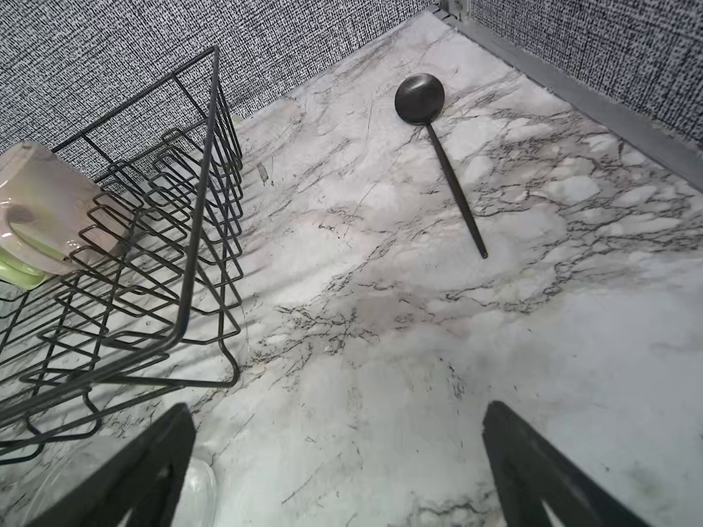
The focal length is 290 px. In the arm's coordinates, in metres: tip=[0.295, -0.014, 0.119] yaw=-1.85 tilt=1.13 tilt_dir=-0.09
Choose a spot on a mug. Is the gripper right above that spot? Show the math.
Mug: pixel (33, 194)
Spot straight below the gripper: (405, 453)
Error right in the image ≈ -0.325 m
Error up in the image ≈ 0.202 m
Image right, in the arm's axes = (cos(yaw), sin(yaw)) = (cos(-1.85), sin(-1.85)) = (-0.276, -0.961)
Image up, in the arm's axes = (-sin(yaw), cos(yaw)) = (0.961, -0.276)
Move = error right * image right + error up * image up = -0.325 * (-0.276, -0.961) + 0.202 * (0.961, -0.276) = (0.284, 0.257) m
Goal = tip + move = (0.295, -0.014) + (0.284, 0.257) = (0.579, 0.243) m
Distance to move = sqrt(0.284^2 + 0.257^2) = 0.383 m
Lined up (within 0.02 m)? 0.383 >= 0.02, so no
